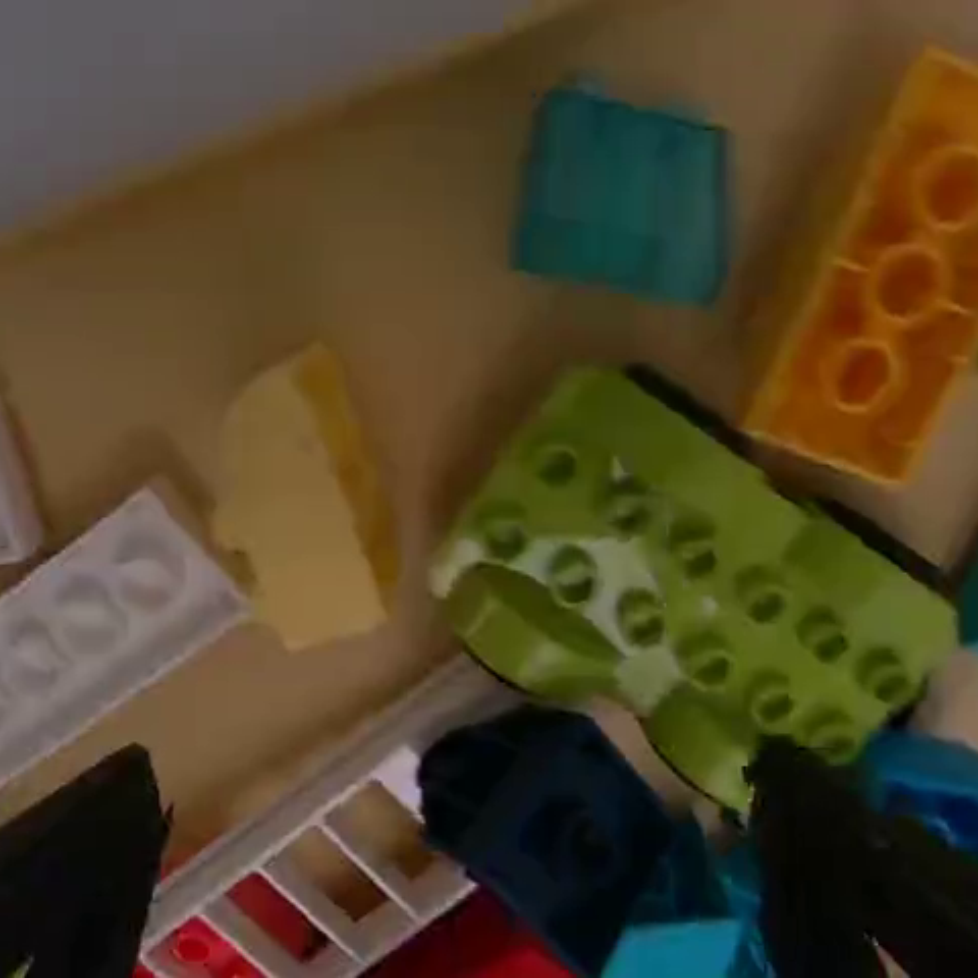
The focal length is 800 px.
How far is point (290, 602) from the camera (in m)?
0.14
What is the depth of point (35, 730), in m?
0.17
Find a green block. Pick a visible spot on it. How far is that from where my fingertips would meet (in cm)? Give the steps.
Where the fingertips would meet: pixel (459, 785), depth: about 9.5 cm
Green block: pixel (626, 561), depth: about 14.2 cm
Forward = object depth - fingertip depth = 14.2 - 9.5 = 4.7 cm
Right of the fingertips: about 3.0 cm
Down from the fingertips: about -2.3 cm
Total distance = sqrt(forward^2 + right^2 + down^2) = sqrt(4.7^2 + 3.0^2 + (-2.3)^2) = 6.0 cm
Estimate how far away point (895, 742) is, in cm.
17.0
